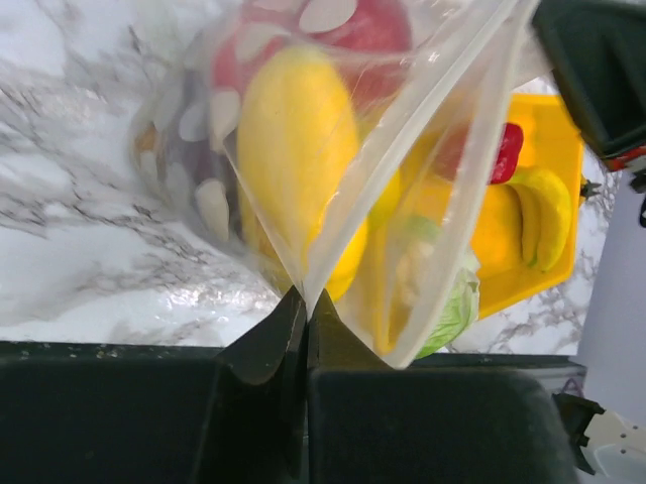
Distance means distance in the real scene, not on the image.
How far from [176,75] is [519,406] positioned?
314 millimetres

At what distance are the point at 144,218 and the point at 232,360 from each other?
24.6 centimetres

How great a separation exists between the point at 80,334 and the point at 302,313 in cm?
23.9

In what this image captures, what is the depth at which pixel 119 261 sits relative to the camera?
0.28 m

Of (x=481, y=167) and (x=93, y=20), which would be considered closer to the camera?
(x=481, y=167)

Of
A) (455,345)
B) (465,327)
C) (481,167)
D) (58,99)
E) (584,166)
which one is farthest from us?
(584,166)

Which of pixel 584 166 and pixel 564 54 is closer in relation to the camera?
pixel 564 54

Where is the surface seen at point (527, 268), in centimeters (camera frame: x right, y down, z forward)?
(29.7, 3.2, 57.9)

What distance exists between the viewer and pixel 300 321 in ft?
0.34

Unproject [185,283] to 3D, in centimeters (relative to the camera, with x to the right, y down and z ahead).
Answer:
(-11.2, 2.9, 31.4)

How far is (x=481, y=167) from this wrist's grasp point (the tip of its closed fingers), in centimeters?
9.4

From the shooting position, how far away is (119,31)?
0.26 m

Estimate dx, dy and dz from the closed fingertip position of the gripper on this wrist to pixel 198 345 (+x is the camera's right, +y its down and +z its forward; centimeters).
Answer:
(-10.0, 6.3, 17.9)

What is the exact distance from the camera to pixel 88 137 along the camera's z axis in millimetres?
261

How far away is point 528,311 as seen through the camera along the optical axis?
0.64 metres

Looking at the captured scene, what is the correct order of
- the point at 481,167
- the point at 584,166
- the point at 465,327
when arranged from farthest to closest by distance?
1. the point at 584,166
2. the point at 465,327
3. the point at 481,167

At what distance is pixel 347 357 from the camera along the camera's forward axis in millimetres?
80

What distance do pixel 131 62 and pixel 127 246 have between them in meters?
0.13

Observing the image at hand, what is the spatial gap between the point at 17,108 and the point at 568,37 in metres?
0.31

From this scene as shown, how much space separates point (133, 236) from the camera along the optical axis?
286mm

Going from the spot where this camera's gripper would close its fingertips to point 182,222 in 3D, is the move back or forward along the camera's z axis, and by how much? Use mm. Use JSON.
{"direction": "forward", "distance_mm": 156}

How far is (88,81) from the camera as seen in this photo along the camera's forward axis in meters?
0.26

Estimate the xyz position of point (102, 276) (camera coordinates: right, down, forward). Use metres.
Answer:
(-0.159, 0.021, 0.279)

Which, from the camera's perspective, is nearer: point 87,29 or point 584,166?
point 87,29

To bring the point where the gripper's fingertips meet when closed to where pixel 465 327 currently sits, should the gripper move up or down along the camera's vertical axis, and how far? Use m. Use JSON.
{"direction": "down", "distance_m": 0.055}

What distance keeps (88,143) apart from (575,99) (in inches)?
11.42

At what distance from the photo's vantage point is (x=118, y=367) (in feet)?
0.11
